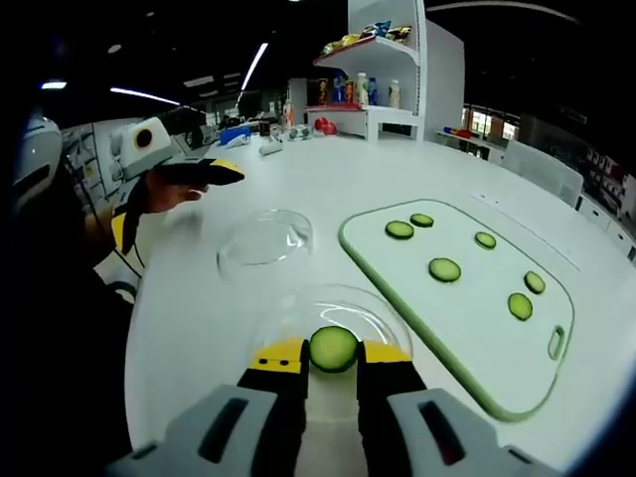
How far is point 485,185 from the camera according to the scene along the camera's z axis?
422mm

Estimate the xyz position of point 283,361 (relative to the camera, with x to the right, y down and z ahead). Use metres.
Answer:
(-0.020, 0.054, 0.081)

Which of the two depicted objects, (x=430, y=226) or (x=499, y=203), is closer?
(x=430, y=226)

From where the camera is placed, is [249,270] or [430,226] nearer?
[249,270]

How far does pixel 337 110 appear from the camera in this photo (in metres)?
0.961

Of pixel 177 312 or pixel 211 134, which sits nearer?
pixel 177 312

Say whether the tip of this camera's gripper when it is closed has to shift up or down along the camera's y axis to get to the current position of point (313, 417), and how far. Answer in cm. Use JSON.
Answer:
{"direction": "down", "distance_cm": 4.8}

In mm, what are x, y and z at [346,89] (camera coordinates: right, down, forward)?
(99, -853, 967)

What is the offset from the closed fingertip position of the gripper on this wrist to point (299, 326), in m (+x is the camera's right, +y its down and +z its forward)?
(-0.033, 0.009, 0.017)

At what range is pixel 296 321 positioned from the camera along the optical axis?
0.149 metres

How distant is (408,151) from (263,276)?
70.5 cm

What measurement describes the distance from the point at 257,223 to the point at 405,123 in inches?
38.81

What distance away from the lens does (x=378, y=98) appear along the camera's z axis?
1047 millimetres

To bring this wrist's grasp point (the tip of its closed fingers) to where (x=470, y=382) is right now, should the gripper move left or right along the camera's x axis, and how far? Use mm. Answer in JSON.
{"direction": "right", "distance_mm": 84}

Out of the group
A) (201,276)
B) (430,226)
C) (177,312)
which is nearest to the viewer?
(177,312)

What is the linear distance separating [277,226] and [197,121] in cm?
681.7

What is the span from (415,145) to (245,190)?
0.805 meters

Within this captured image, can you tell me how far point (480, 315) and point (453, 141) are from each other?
3.225m

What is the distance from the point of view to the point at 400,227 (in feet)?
0.768

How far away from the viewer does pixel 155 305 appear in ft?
0.485

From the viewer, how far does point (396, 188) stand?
363 millimetres

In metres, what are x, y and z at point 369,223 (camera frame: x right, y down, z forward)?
(0.049, -0.021, 0.252)

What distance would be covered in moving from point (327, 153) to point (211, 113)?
645.5 cm

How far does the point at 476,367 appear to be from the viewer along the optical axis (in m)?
0.098

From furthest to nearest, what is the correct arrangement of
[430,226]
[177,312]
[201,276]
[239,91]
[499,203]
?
[239,91] → [499,203] → [430,226] → [201,276] → [177,312]

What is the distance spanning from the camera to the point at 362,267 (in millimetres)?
197

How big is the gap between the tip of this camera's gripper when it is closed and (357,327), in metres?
0.021
